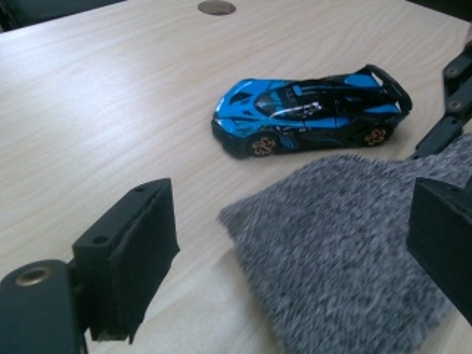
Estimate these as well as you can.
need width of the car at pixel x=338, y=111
Measured across, the car at pixel x=338, y=111 comes to 55 millimeters.

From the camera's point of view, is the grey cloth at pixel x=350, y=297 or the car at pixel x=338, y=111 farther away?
Comparing the car at pixel x=338, y=111 with the grey cloth at pixel x=350, y=297, the object at greater depth is the car.

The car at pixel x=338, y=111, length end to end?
The length of the car at pixel x=338, y=111 is about 152 millimeters.

